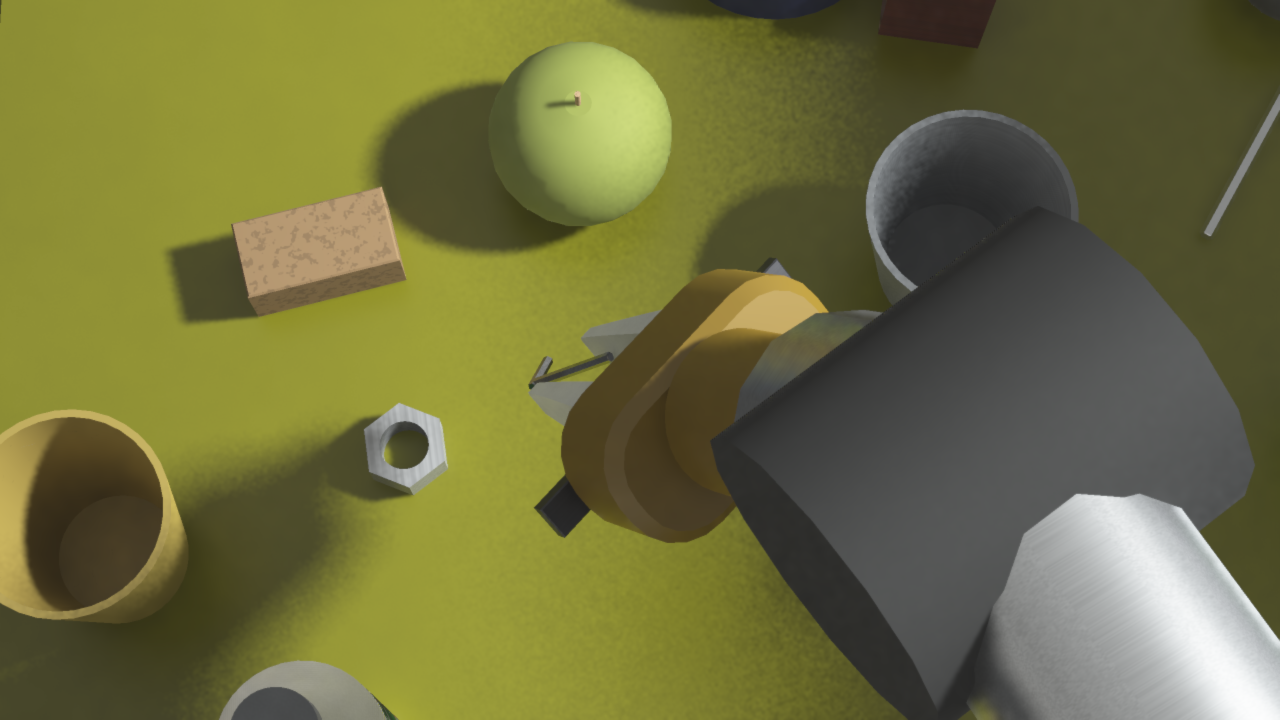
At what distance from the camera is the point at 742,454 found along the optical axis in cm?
59.0

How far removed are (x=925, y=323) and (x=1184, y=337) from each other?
0.068m

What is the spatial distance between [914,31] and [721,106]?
0.093 m

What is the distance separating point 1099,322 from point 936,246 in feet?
1.289

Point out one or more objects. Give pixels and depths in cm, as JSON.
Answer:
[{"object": "nut", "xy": [393, 426], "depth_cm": 93.8}]

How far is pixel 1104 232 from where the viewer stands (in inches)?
38.37

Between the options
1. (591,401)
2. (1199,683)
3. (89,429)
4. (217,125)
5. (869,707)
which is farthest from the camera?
(217,125)

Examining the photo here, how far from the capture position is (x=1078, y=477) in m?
0.572

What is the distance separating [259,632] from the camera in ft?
3.046

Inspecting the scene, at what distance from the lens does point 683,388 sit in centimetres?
71.4

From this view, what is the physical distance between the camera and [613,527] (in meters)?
0.940

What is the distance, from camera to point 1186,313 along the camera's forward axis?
3.167 feet

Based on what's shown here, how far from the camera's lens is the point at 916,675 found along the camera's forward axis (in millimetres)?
574

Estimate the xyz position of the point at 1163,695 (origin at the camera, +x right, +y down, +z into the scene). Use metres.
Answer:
(0.130, 0.084, 0.549)

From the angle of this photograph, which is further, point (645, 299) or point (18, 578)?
point (645, 299)

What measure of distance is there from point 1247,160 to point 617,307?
28.7 cm

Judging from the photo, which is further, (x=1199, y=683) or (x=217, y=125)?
(x=217, y=125)

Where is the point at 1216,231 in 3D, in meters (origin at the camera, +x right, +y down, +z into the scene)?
(0.254, -0.057, 0.971)
